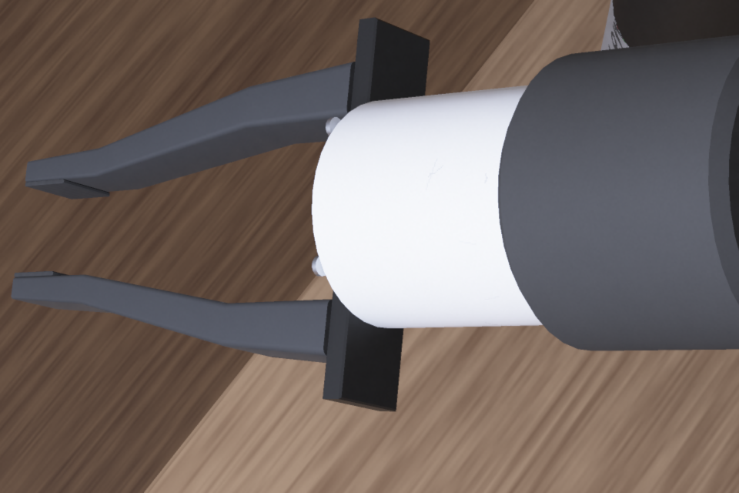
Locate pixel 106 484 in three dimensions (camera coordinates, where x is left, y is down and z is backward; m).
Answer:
(0.171, 0.155, -1.502)

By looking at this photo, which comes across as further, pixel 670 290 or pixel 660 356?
pixel 660 356

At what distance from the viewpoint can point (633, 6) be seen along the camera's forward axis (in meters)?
0.761

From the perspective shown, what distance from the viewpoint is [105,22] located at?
1631 millimetres

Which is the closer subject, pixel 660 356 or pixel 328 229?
pixel 328 229

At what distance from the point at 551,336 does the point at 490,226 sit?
355 mm

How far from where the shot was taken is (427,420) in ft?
2.796

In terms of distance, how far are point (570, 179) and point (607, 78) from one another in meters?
0.025

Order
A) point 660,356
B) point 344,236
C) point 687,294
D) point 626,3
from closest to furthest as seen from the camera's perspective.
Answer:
point 687,294, point 344,236, point 626,3, point 660,356

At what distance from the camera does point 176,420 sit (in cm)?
151.9

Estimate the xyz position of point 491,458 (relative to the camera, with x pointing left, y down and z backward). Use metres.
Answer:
(-0.045, 0.078, -0.847)

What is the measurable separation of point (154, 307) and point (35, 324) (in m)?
0.958

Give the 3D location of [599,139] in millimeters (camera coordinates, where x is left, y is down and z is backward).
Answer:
(-49, -23, -490)

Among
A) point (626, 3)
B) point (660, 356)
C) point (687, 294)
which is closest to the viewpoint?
point (687, 294)

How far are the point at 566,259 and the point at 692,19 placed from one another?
26.9 centimetres

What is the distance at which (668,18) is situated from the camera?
0.751m

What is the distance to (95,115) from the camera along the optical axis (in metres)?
1.604

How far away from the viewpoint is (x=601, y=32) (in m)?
0.914

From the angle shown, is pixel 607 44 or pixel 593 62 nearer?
pixel 593 62

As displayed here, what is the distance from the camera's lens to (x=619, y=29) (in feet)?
2.573

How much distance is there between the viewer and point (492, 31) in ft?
5.345

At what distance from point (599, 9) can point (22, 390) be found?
714 mm
